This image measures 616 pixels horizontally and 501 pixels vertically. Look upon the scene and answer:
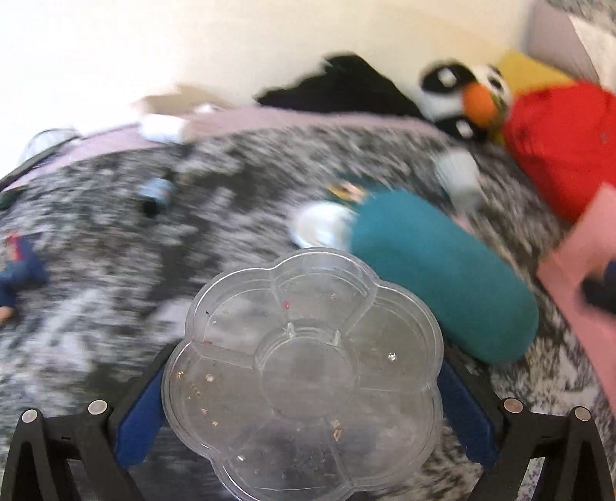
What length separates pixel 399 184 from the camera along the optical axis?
0.843 ft

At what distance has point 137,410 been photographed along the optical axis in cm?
6.2

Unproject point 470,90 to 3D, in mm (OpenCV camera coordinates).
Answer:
(323, -324, 310)

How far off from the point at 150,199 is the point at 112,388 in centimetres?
16.9

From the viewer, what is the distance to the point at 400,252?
0.490 ft

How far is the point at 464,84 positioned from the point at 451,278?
1.458ft

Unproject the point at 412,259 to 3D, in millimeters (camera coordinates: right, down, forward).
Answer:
(69, 1, 147)

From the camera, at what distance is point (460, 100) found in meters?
0.331

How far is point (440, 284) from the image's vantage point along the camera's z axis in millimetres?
140

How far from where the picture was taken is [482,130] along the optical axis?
0.354 metres

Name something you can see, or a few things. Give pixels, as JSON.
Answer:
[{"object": "teal glasses case", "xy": [443, 277]}, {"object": "clear flower-shaped compartment box", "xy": [304, 377]}, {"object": "black-and-white speckled cover", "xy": [96, 300]}]

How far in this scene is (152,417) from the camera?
0.069m

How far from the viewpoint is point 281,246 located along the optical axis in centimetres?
19.1
